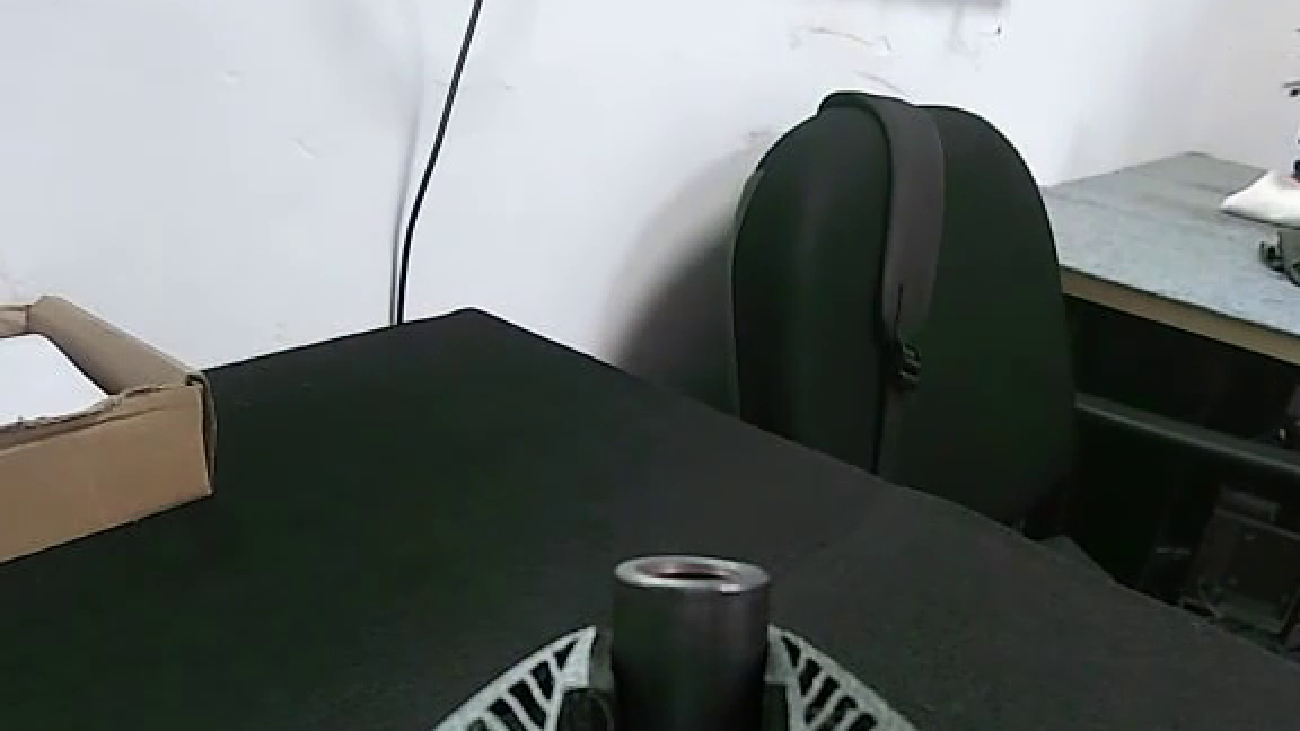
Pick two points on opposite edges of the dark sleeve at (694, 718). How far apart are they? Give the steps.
True size ≈ 1.8 cm
Edges: (619, 718), (761, 718)
Size in the image = 761 - 619 = 142 px
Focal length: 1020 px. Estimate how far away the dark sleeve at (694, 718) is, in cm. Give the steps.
Distance = focal length × true size / size in the image = 1020 × 1.8 / 142 = 12.9 cm
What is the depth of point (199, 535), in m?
0.394
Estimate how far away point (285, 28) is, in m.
0.515
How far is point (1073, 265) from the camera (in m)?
1.287
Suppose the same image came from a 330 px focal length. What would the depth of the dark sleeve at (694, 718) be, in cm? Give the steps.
Distance = focal length × true size / size in the image = 330 × 1.8 / 142 = 4.2 cm
